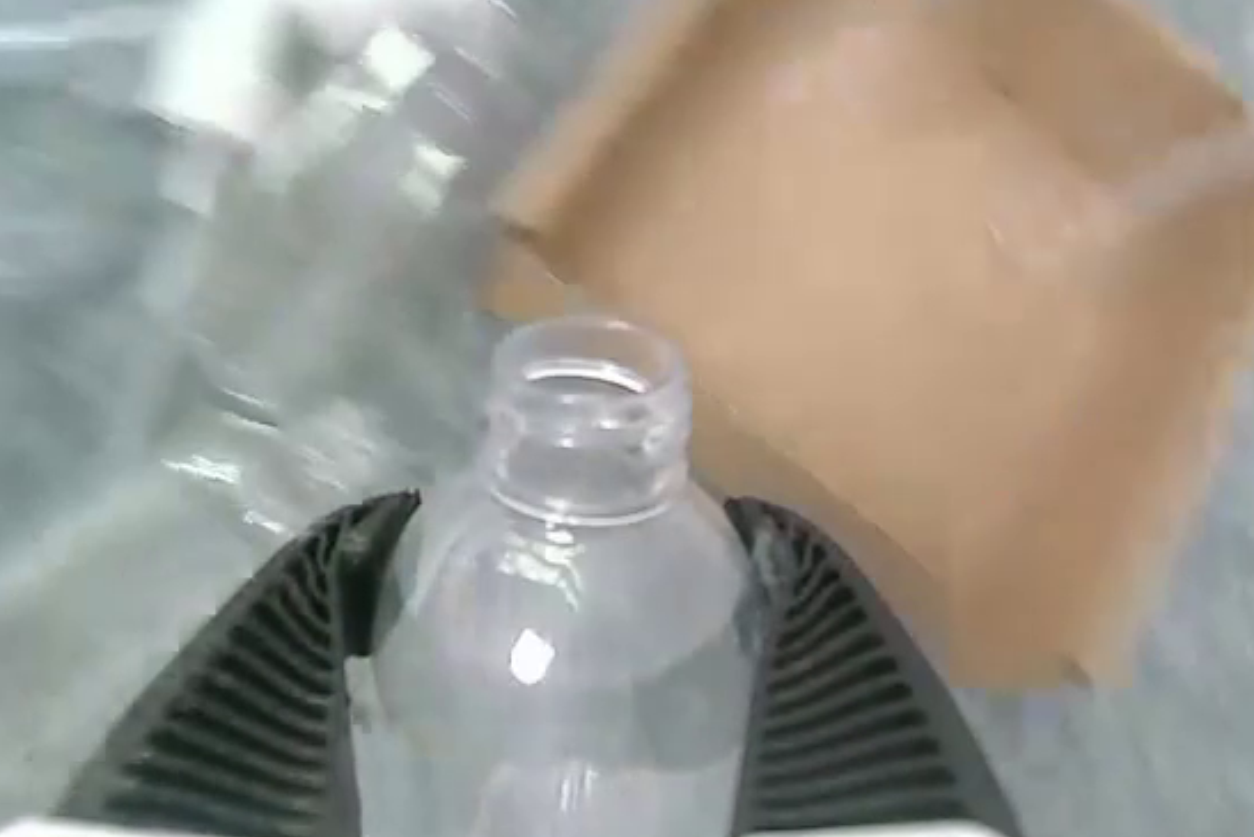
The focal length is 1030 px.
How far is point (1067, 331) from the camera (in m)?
0.313
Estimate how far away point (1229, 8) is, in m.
0.367
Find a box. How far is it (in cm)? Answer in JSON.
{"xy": [961, 241], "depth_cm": 31.0}
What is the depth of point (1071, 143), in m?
0.315
